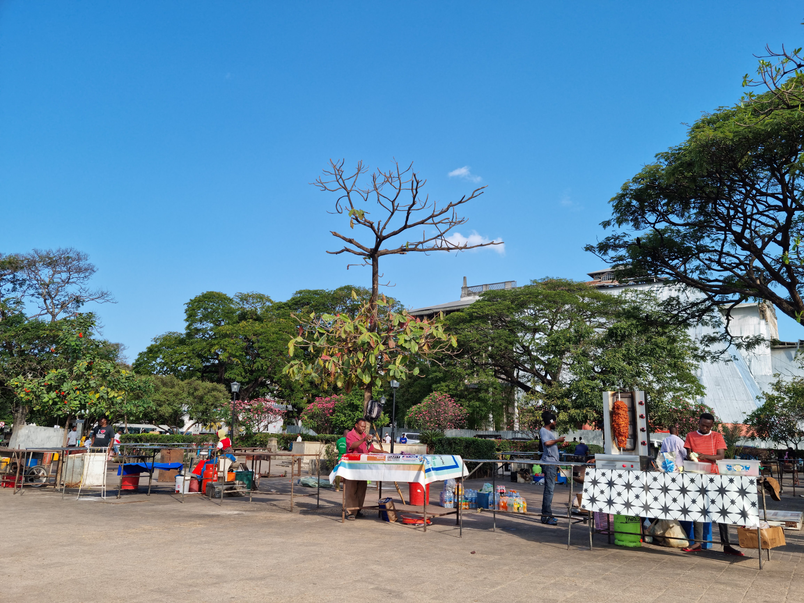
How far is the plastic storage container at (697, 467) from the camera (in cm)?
757.4
